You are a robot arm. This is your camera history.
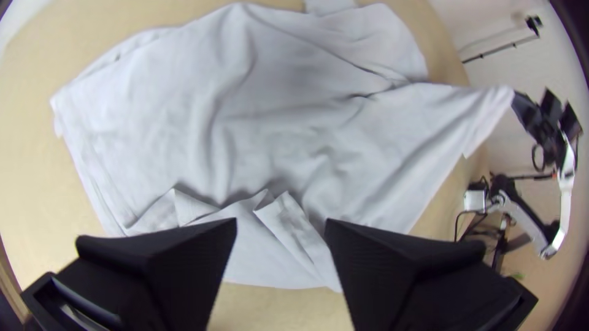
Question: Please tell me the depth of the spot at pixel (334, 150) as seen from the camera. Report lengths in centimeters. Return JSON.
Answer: {"value_cm": 24.4}

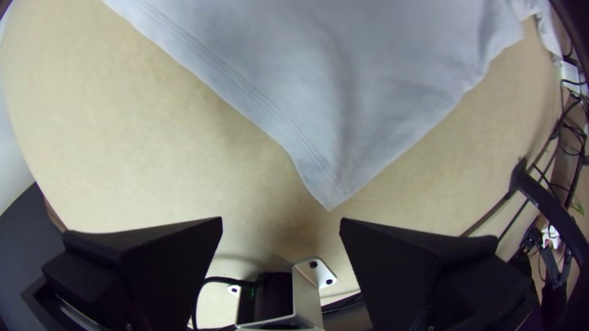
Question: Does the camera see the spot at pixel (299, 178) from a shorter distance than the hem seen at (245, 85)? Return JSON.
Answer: {"value": false}

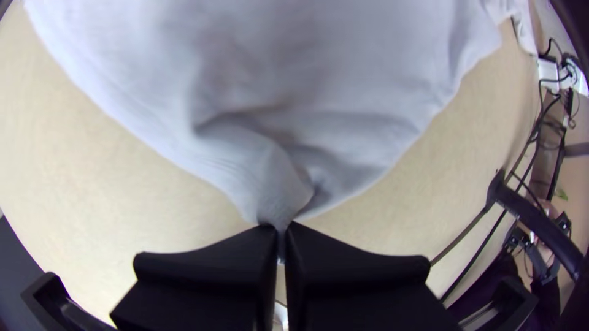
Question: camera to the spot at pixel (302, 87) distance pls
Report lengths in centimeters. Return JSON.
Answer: {"value_cm": 9.7}

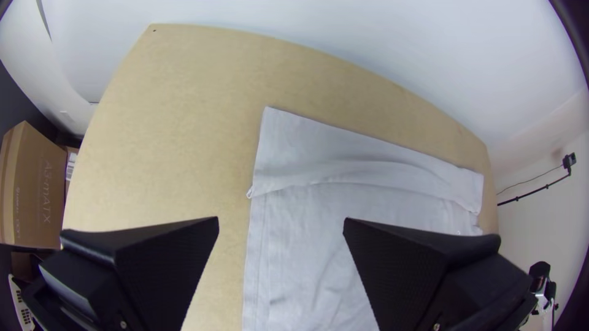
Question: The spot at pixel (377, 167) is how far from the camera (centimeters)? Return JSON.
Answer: {"value_cm": 33.8}

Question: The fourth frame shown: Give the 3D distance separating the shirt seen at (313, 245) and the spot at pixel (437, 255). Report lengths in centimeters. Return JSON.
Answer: {"value_cm": 23.9}

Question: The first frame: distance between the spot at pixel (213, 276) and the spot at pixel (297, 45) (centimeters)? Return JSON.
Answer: {"value_cm": 25.9}

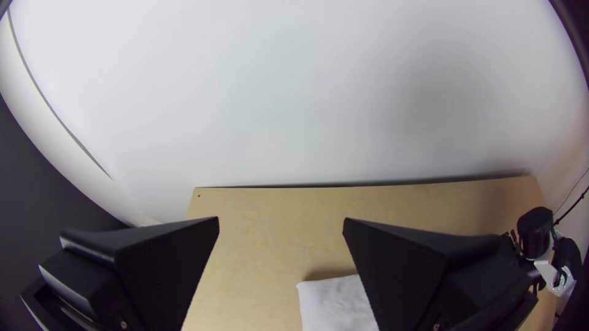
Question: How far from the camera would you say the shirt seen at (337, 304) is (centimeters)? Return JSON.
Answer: {"value_cm": 32.8}

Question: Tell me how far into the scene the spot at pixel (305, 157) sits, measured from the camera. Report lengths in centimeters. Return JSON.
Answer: {"value_cm": 44.5}

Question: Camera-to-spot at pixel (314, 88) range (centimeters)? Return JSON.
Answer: {"value_cm": 31.1}

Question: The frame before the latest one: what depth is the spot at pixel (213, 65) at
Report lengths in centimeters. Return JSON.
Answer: {"value_cm": 31.3}

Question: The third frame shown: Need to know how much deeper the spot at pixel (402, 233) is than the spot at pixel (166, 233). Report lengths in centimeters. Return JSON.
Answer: {"value_cm": 3.5}

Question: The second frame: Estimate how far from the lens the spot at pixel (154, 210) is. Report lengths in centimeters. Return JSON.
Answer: {"value_cm": 16.3}

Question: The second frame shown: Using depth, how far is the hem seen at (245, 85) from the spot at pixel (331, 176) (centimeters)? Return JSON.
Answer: {"value_cm": 8.4}

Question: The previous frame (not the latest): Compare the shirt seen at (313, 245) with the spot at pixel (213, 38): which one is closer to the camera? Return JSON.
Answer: {"value": "shirt seen at (313, 245)"}

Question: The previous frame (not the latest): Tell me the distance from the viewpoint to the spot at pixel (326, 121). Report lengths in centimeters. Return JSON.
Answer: {"value_cm": 33.9}

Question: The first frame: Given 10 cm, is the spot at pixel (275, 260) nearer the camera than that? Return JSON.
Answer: {"value": false}

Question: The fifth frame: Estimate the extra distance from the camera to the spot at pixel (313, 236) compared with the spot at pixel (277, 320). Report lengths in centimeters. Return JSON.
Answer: {"value_cm": 9.8}

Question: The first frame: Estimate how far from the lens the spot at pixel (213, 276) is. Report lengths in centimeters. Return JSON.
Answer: {"value_cm": 7.6}

